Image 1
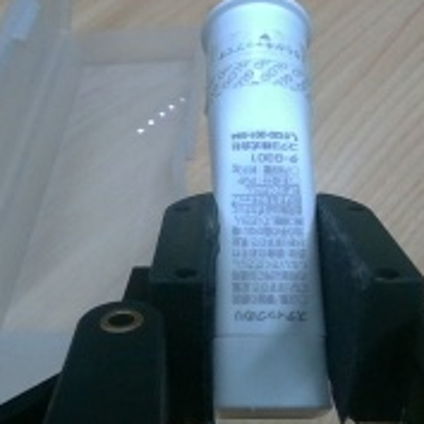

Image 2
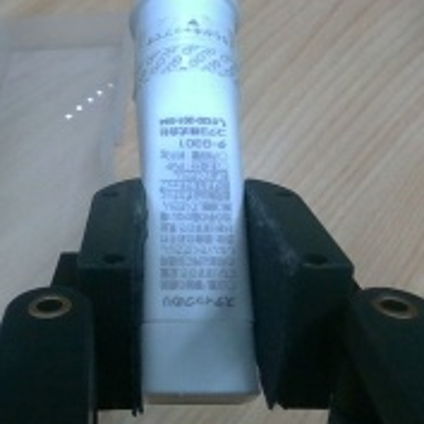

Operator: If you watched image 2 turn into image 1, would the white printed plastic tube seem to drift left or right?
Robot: Right.
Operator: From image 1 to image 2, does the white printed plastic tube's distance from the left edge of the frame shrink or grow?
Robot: Shrink.
